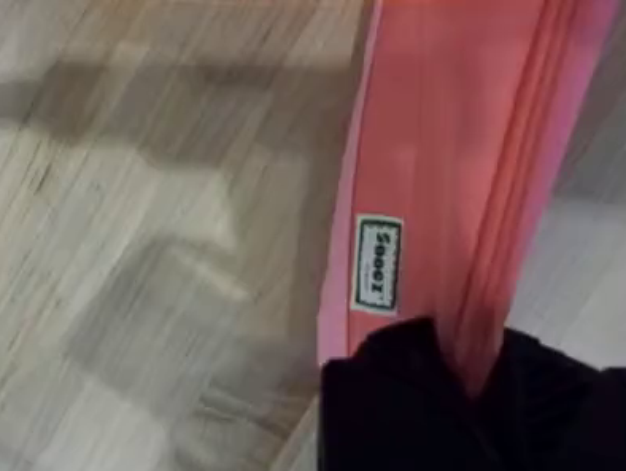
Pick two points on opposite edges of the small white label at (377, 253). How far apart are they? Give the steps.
True size ≈ 3.4 cm
Opposite edges: (374, 312), (379, 215)
Size in the image = sqrt((379 - 374)^2 + (312 - 215)^2) = 97 px
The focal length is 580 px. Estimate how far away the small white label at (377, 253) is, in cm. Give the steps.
Depth = focal length * true size / size in the image = 580 * 3.4 / 97 = 20.3 cm
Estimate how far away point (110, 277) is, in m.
0.24
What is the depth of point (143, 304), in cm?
24.6
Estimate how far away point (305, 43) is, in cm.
23.9
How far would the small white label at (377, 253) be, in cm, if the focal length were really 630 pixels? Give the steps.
Depth = focal length * true size / size in the image = 630 * 3.4 / 97 = 22.1 cm
